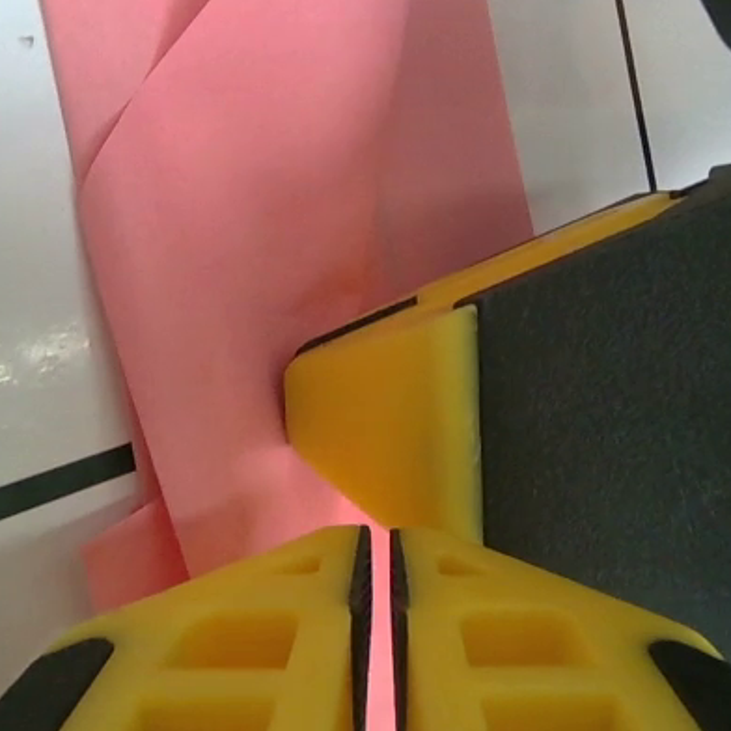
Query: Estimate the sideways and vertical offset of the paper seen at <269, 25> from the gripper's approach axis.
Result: 0.7 inches left / 2.3 inches up
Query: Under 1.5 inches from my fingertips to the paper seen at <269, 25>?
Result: no
